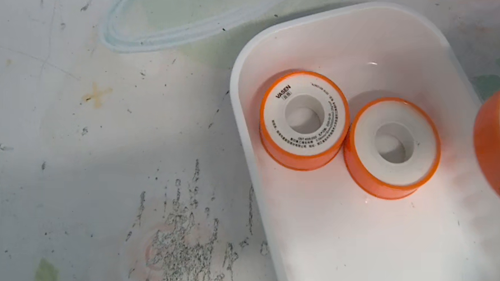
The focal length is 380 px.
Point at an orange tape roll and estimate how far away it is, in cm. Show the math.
Position in the image: (394, 144)
Opposite edges: (371, 194), (414, 104)
Size in pixels = √((414 - 371)² + (194 - 104)²) = 100 px
Physical size ≈ 7.4 cm
Distance from the camera = focal length × physical size / size in pixels = 380 × 7.4 / 100 = 28.1 cm
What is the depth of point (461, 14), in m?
0.375
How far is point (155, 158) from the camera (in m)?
0.300
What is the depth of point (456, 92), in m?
0.278
